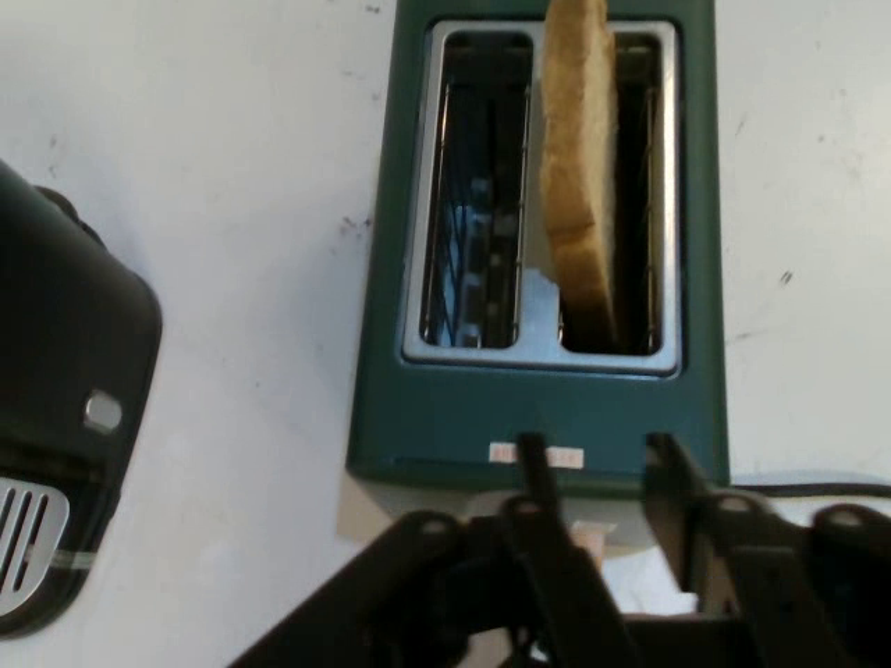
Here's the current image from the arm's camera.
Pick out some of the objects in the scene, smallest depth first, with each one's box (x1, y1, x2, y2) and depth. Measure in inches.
- bread slice: [540, 0, 618, 352]; 10.1 in
- green toaster: [347, 0, 728, 497]; 11.3 in

